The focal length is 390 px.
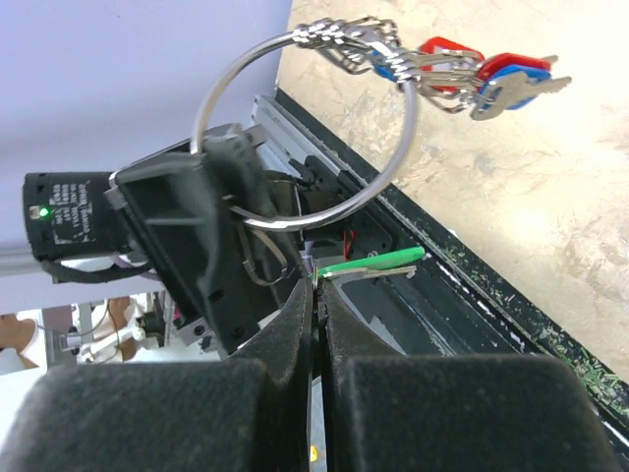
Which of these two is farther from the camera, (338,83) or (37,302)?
(37,302)

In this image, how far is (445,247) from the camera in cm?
37.7

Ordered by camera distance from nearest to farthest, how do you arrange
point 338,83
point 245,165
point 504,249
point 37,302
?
point 245,165, point 504,249, point 338,83, point 37,302

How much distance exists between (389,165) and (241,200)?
0.163 feet

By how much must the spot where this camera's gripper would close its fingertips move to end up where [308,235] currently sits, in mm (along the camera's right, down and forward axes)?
(-13, -22, 295)

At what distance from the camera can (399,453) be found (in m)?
0.029

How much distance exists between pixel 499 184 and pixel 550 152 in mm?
46

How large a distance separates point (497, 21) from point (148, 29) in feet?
1.454

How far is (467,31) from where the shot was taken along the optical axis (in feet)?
1.088

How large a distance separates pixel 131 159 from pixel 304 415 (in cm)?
66.5

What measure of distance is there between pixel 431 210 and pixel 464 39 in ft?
0.508

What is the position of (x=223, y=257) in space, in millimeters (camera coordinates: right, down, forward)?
(-37, 6, 146)

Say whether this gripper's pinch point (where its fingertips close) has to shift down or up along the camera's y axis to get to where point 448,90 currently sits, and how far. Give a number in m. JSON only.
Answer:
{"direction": "up", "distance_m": 0.071}

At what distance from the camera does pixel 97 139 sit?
1.897ft

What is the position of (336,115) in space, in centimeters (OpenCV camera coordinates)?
(2.0, -16.1, 49.6)

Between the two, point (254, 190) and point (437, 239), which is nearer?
point (254, 190)

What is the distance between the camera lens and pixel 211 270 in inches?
6.05

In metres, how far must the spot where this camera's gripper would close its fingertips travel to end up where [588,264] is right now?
0.226

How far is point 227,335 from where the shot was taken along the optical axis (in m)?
0.191

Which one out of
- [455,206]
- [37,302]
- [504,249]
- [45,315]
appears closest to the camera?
[504,249]

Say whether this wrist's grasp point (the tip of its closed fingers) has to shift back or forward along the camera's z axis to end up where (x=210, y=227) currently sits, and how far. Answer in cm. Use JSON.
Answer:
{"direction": "back", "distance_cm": 1.9}

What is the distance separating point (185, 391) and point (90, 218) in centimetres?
23.8

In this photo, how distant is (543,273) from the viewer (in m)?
0.297

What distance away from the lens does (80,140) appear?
0.567m

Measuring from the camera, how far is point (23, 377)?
1.904m

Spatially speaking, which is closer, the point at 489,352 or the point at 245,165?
the point at 245,165

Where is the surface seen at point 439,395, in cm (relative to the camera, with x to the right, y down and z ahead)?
(1.0, 1.3, 3.2)
